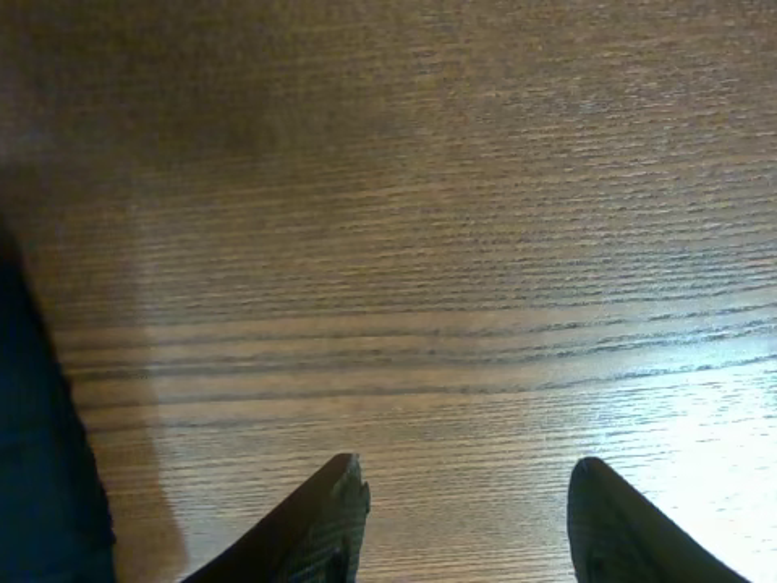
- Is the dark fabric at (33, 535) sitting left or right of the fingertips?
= left
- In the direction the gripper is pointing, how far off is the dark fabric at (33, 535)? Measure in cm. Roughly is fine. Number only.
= 5
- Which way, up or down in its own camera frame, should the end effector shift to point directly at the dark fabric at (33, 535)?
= down
